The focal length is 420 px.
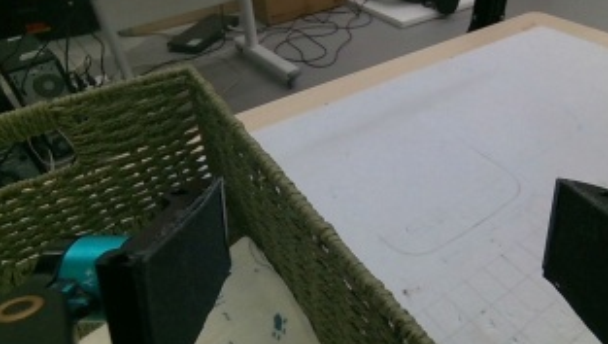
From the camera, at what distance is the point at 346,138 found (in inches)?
17.01

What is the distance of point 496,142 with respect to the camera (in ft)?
1.331

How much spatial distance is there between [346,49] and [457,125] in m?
1.759

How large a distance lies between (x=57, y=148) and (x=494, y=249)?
5.034ft

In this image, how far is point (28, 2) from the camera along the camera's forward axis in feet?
7.364

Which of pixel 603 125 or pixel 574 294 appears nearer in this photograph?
pixel 574 294

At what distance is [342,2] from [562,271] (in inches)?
106.77

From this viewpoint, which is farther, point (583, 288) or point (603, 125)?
point (603, 125)

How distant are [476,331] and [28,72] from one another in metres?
1.532

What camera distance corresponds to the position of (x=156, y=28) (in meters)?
2.400

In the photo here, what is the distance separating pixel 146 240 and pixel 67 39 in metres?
2.703

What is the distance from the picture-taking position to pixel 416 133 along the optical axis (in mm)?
430

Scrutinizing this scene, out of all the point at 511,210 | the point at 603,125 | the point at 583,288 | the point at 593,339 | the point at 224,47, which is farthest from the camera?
the point at 224,47

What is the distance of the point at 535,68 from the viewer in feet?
1.690

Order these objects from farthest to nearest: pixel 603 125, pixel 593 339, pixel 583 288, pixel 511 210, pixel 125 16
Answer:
pixel 125 16
pixel 603 125
pixel 511 210
pixel 593 339
pixel 583 288

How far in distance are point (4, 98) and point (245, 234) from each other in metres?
1.394

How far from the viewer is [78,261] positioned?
3.14 inches

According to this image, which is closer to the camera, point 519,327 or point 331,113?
point 519,327

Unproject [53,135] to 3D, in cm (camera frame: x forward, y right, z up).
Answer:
(147.4, -81.9, 12.1)

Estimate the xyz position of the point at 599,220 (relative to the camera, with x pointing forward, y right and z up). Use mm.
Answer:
(76, 57, -9)

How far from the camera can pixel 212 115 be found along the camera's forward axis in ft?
0.925

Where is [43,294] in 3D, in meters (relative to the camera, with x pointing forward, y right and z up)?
(0.069, -0.040, -0.019)

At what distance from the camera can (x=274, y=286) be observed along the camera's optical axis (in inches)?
10.85
